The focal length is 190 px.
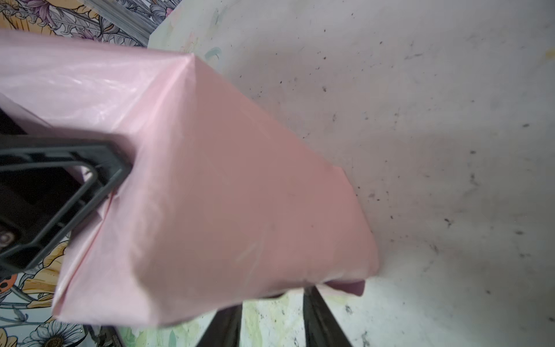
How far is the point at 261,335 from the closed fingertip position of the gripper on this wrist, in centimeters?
12.1

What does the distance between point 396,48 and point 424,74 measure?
0.031m

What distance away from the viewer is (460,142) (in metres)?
0.117

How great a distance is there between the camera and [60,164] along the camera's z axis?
81 mm

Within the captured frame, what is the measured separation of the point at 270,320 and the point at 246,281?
13.5 centimetres

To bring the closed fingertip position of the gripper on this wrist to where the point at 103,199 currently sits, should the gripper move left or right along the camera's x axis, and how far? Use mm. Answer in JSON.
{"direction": "left", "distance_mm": 81}

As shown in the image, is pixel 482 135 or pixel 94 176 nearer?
pixel 94 176

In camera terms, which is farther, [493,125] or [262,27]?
[262,27]

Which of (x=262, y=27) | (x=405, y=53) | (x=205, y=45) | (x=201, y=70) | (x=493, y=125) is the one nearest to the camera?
(x=201, y=70)

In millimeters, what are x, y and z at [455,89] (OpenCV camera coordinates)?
(115, -56, 122)

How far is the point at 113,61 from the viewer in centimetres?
7.4

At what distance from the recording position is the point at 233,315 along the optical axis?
0.235ft

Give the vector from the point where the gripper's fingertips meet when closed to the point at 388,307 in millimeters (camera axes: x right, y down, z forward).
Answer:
(77, 25, 32)

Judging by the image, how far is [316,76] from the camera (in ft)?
0.623

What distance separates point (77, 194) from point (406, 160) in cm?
18.7

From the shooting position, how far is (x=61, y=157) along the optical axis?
3.21 inches

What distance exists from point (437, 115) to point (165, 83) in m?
0.157

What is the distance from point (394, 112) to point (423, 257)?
0.308 feet

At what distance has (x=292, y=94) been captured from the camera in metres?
0.205

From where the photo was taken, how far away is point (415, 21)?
0.143 m

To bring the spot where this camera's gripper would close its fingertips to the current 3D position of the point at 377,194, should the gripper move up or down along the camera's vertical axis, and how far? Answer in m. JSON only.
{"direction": "up", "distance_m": 0.043}

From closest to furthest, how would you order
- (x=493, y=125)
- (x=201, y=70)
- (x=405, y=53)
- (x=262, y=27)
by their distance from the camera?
(x=201, y=70)
(x=493, y=125)
(x=405, y=53)
(x=262, y=27)

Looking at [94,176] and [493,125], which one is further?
[493,125]

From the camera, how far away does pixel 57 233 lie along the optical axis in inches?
3.73

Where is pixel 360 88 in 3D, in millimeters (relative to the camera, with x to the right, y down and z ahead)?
(73, -73, 160)

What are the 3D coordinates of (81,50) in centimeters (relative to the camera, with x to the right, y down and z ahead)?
(-7.1, -4.7, 7.3)
